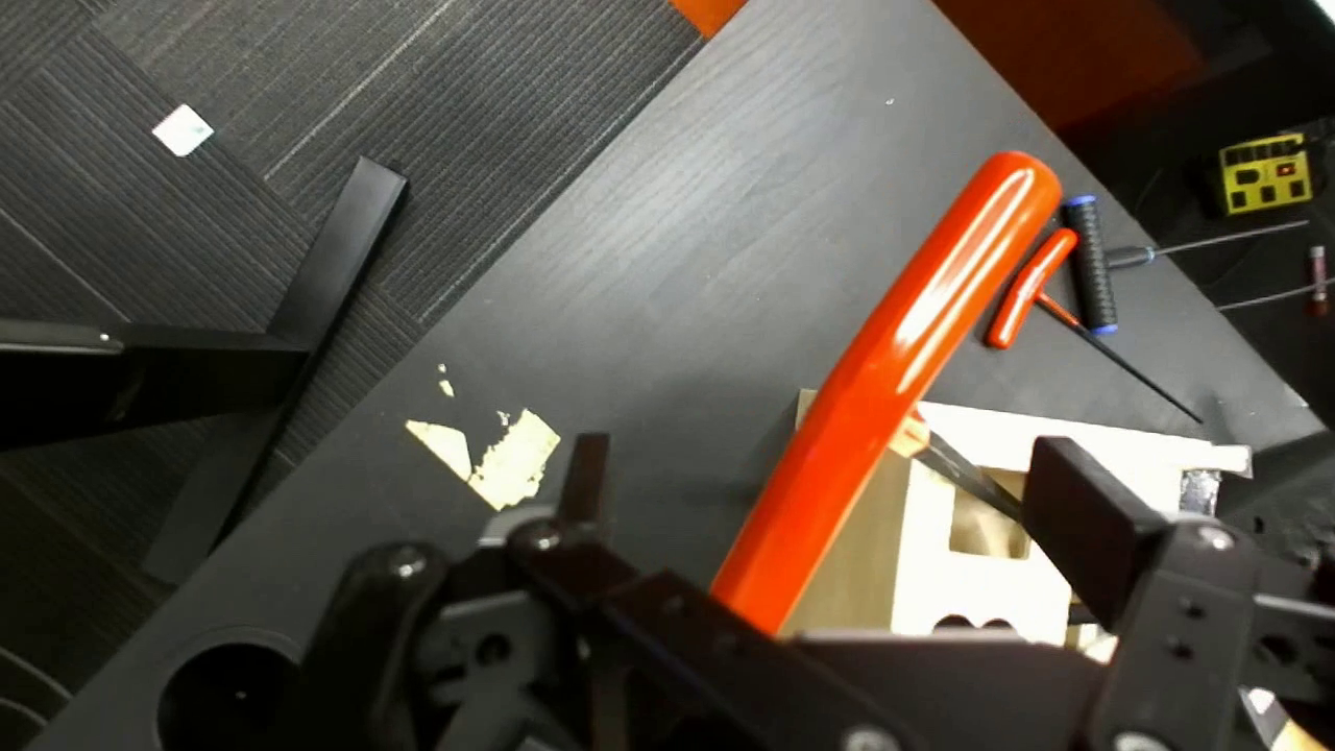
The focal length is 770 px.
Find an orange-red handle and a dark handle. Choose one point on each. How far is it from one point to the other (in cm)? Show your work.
Orange-red handle: at (1026, 288), depth ≈ 42.4 cm
Dark handle: at (1082, 207), depth ≈ 43.0 cm
Gap across the image ≈ 5.7 cm
Depth gap = 43.0 - 42.4 = 0.6 cm
Straight-line distance = sqrt(gap across the image^2 + depth gap^2) = sqrt(5.7^2 + 0.6^2) = 5.7 cm
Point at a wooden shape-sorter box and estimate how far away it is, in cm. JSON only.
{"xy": [933, 564], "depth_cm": 28.8}
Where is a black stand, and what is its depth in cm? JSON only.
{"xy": [127, 377], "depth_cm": 60.4}
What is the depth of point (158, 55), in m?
1.051
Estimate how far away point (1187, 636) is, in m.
0.087
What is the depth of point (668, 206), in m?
0.401
